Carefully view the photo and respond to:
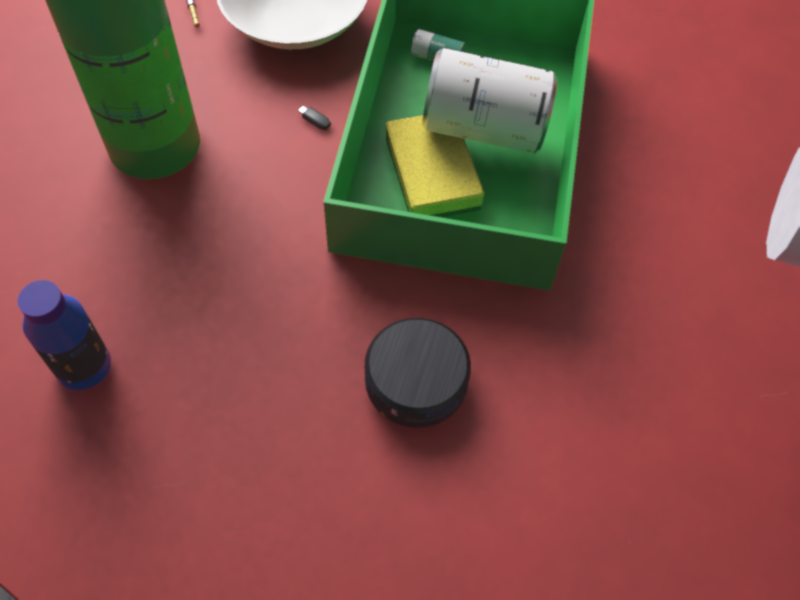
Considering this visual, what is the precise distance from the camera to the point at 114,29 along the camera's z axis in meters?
0.672

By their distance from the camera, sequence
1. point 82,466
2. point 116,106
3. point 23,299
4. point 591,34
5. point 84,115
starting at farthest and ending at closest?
point 591,34, point 84,115, point 116,106, point 82,466, point 23,299

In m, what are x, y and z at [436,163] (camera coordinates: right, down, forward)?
(0.033, -0.125, 0.809)

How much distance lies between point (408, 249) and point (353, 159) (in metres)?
0.114

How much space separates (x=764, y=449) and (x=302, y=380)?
1.232 feet

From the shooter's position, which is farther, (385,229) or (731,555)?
(385,229)

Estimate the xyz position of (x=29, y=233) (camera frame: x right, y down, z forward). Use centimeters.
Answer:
(-33.2, -6.0, 79.3)

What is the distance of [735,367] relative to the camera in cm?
74.2

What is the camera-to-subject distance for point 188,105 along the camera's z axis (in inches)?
31.41

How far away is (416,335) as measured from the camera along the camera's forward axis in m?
0.711

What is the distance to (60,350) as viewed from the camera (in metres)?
0.659

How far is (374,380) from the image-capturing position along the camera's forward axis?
69.0cm

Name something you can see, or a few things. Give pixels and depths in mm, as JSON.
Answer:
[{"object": "sponge", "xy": [433, 170], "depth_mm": 805}]

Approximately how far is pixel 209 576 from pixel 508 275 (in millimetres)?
345

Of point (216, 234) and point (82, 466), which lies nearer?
point (82, 466)

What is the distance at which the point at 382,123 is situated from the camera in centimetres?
86.3

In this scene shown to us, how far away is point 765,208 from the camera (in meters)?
0.826

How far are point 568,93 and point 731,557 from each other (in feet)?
1.530
